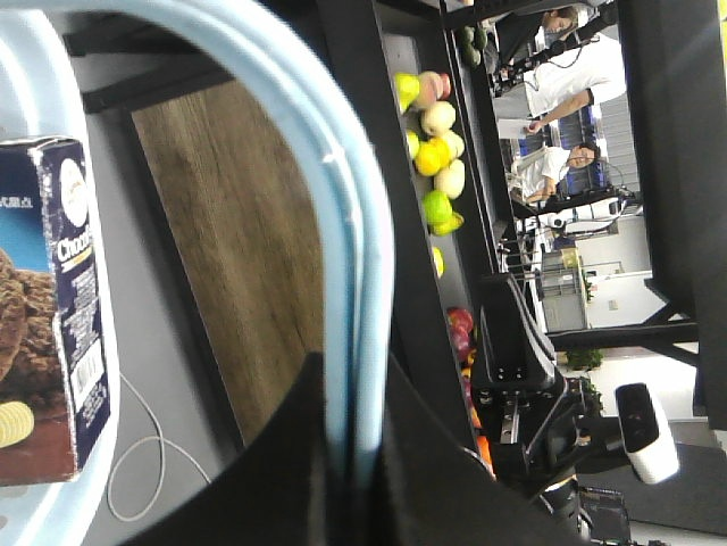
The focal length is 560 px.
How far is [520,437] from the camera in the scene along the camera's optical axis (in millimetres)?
343

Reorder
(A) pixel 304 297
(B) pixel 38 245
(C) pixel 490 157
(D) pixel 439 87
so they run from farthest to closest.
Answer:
(C) pixel 490 157
(D) pixel 439 87
(A) pixel 304 297
(B) pixel 38 245

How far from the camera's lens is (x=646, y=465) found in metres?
0.34

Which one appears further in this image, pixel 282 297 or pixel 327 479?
pixel 282 297

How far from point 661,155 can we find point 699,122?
0.38 metres

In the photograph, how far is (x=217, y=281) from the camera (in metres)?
1.30

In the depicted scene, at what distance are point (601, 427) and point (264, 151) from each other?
3.084ft

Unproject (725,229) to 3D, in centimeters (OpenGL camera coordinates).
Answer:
(83.4, 4.4, -125.6)

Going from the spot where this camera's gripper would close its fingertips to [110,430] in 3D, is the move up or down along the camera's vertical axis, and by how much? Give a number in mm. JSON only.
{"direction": "down", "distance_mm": 44}

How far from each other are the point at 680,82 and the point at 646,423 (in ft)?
3.79

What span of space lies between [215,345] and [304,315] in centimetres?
26.2

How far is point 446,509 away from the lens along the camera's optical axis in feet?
0.21

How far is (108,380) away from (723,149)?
1347 mm

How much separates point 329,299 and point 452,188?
1329 mm

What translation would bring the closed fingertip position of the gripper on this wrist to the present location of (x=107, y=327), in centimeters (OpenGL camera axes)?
(-10.2, -0.3, -11.7)

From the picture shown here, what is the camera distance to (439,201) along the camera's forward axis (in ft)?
4.15

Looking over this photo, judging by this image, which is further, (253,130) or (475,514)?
(253,130)

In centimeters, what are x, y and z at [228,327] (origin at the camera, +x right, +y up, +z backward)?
(-28.7, -18.5, -133.0)

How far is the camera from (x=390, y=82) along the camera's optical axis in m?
1.04

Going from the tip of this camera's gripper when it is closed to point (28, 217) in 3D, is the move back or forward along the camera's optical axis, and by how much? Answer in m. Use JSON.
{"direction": "forward", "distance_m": 0.060}

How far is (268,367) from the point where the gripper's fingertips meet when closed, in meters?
1.25

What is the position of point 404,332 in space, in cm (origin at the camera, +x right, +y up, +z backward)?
(11.6, -17.8, -118.9)

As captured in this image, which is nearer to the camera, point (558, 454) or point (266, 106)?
point (266, 106)

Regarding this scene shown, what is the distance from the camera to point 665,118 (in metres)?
1.43

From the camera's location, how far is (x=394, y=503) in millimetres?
66

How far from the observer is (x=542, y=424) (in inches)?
13.66

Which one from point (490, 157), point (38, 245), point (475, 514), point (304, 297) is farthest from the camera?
point (490, 157)
